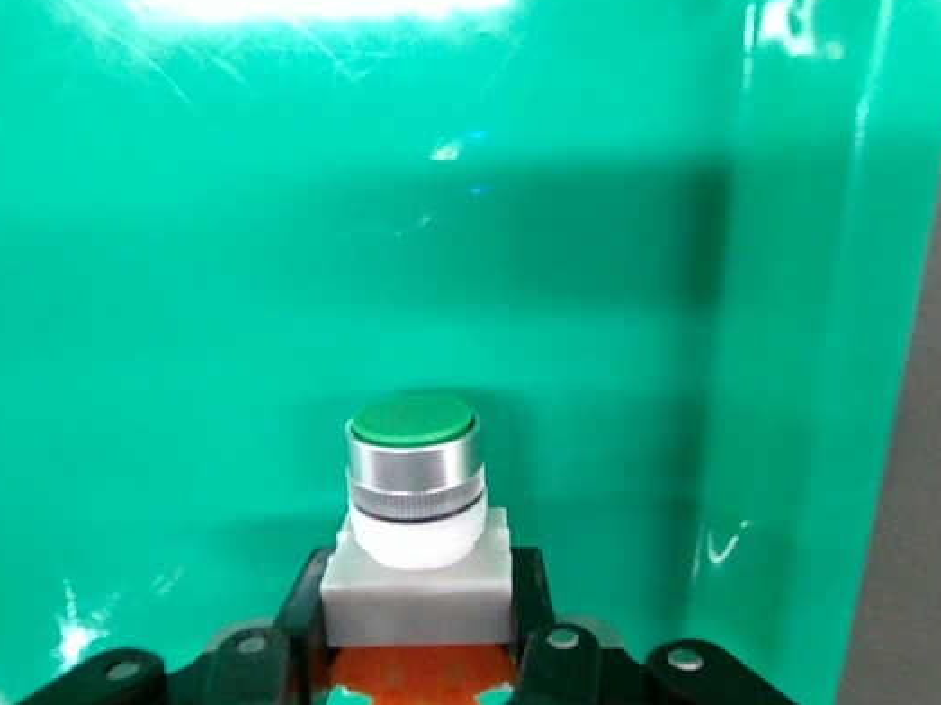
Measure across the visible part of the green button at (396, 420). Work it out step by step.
Actual size ≈ 2.4 cm
Edges: (353, 420), (474, 420)
Size in pixels = 474 - 353 = 121 px
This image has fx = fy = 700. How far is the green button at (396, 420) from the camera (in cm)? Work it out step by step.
Distance = focal length * actual size / size in pixels = 700 * 2.4 / 121 = 13.9 cm
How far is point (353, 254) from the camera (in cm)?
14.8
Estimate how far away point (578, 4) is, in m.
0.130
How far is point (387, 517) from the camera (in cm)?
13.4
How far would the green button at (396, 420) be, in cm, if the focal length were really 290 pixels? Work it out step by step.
Distance = focal length * actual size / size in pixels = 290 * 2.4 / 121 = 5.8 cm
